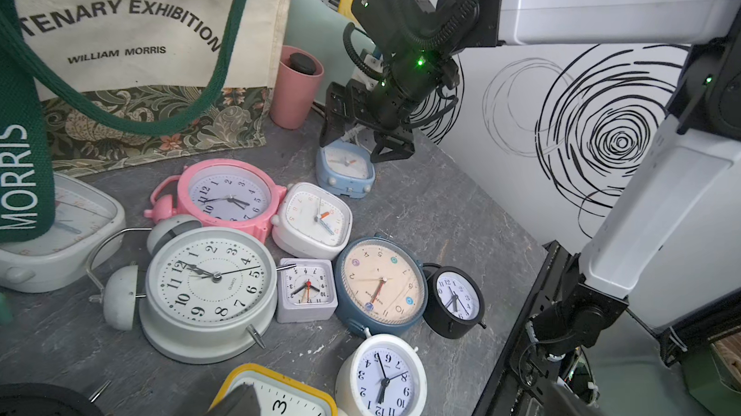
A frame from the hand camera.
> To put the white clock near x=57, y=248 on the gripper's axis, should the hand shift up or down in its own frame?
It's down in the gripper's frame.
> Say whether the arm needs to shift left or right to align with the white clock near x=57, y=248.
Left, that's it.
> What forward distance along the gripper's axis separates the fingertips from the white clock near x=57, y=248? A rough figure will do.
0.15 m along the approach axis.
